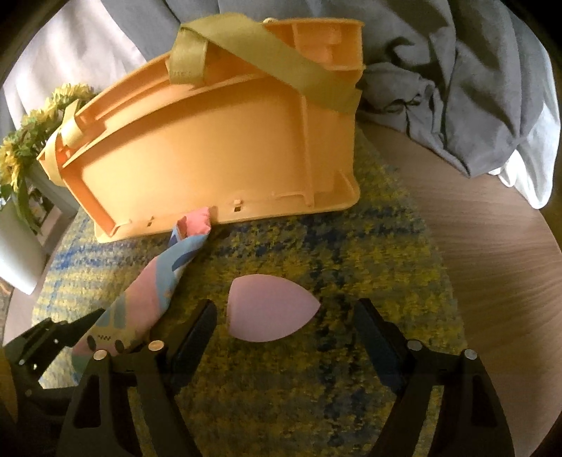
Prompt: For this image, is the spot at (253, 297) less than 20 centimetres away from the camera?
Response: yep

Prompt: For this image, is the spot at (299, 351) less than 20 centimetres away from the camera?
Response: yep

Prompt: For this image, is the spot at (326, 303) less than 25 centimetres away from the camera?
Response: yep

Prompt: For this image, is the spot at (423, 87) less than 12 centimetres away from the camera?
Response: nope

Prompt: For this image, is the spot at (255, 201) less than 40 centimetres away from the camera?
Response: yep

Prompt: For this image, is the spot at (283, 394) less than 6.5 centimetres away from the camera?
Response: nope

